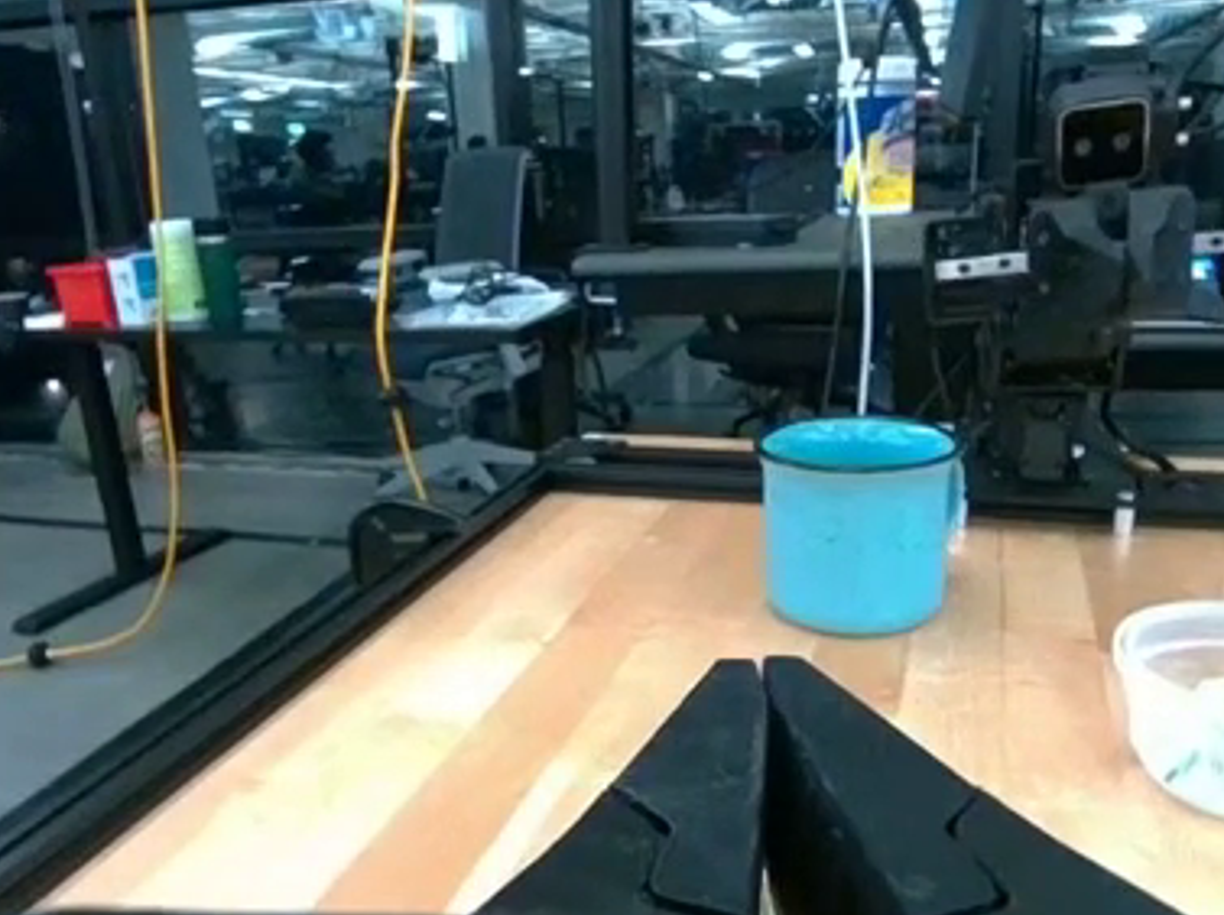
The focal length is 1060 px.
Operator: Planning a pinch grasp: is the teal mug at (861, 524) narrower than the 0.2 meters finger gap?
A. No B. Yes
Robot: B. Yes
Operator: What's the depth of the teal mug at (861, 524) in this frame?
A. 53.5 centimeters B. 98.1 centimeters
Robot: A. 53.5 centimeters
